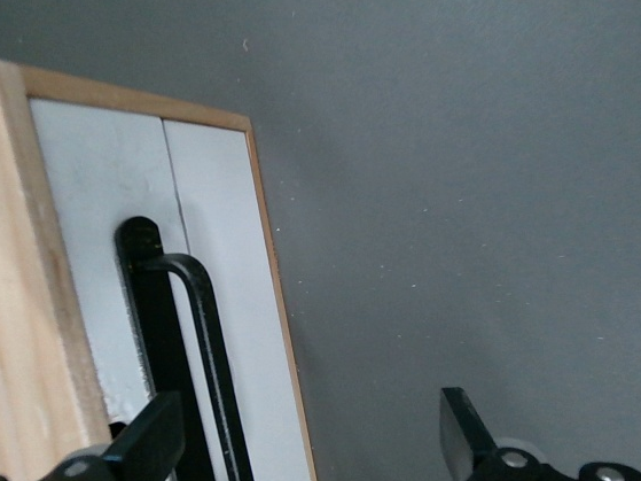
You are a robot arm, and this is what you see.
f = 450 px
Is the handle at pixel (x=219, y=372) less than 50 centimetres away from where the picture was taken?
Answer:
yes
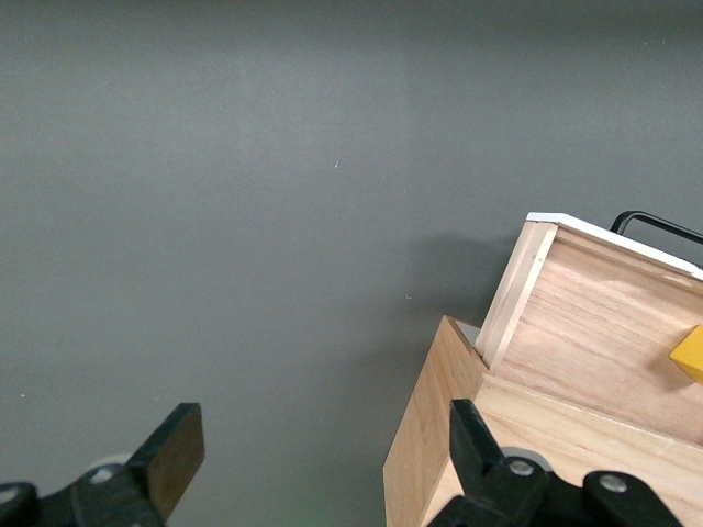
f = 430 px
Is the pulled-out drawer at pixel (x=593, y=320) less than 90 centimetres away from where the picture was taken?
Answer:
yes
